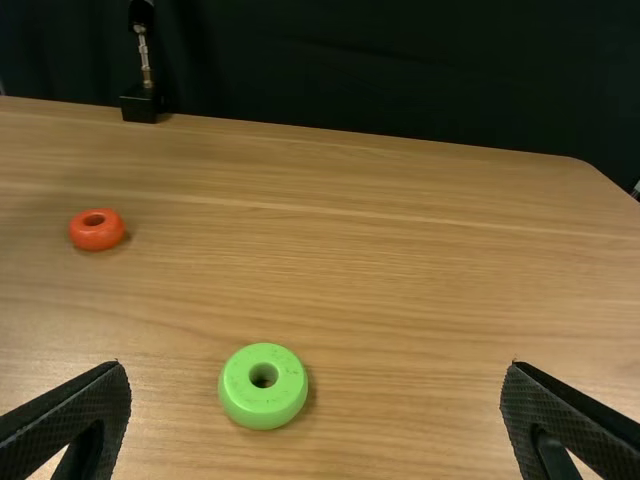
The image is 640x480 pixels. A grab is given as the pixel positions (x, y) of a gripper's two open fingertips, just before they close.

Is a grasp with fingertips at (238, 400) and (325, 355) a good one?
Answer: No

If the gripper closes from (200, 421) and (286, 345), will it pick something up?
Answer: Yes

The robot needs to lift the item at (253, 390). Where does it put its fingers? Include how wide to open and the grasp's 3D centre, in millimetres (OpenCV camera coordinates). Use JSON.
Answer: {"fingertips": [[201, 391], [323, 393]], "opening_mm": 74, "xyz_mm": [-31, 93, 237]}

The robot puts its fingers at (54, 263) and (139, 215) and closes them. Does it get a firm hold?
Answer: Yes

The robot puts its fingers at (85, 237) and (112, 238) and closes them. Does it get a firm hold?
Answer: No

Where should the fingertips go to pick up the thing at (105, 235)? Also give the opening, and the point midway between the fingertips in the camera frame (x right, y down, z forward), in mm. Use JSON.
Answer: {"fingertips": [[56, 245], [138, 227]], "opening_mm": 65, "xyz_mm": [-187, -5, 336]}

